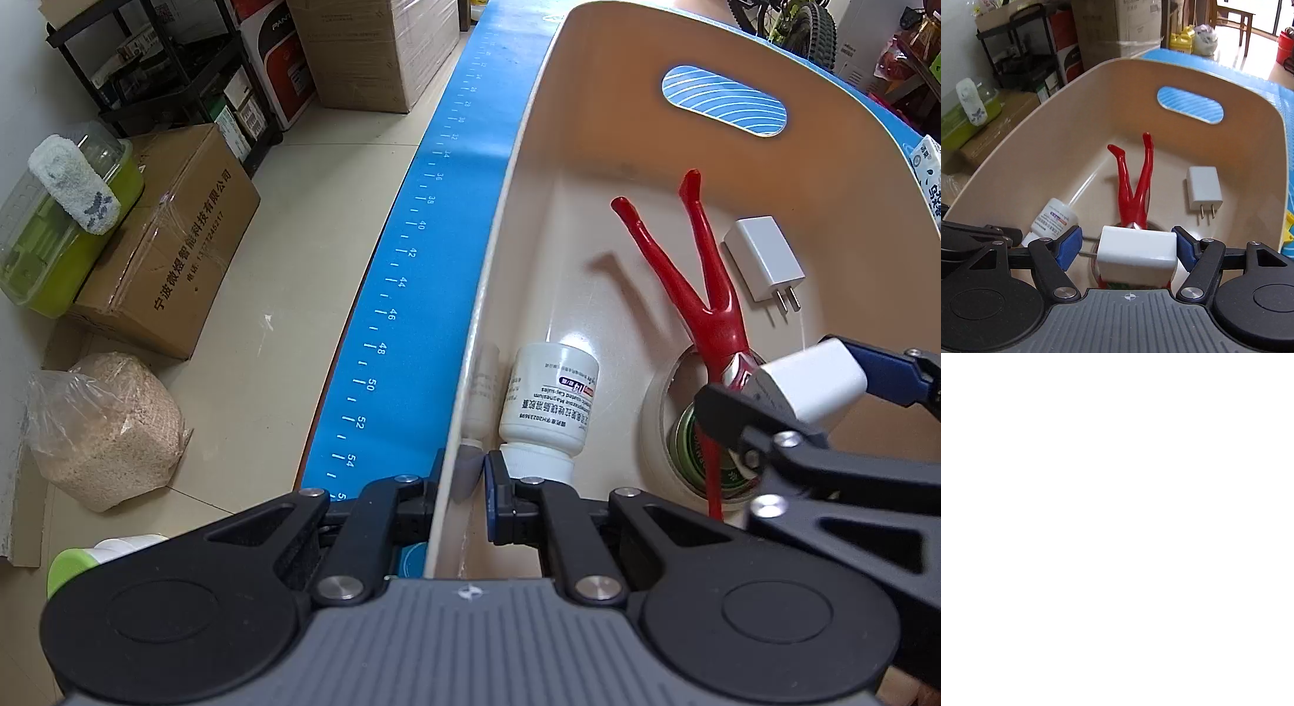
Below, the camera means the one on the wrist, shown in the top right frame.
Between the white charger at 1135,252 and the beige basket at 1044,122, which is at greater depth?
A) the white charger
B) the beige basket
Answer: B
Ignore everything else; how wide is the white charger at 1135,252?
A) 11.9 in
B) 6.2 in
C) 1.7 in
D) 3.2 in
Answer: C
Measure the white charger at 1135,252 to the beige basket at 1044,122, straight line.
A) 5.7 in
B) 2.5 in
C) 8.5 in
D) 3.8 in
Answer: A
